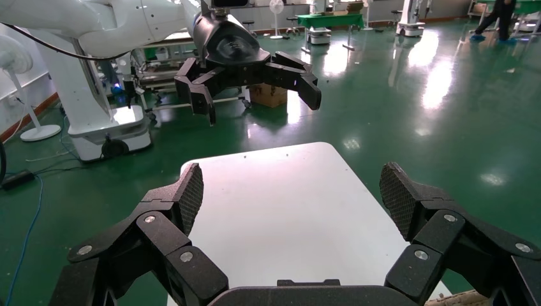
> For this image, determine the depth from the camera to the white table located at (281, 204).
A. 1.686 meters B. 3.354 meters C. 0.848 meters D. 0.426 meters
C
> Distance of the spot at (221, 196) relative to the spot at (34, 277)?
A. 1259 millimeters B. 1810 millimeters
A
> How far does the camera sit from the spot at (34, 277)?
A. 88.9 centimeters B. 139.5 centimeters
B
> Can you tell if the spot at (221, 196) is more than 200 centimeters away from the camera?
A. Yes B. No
B
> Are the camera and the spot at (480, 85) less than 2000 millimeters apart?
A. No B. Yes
A
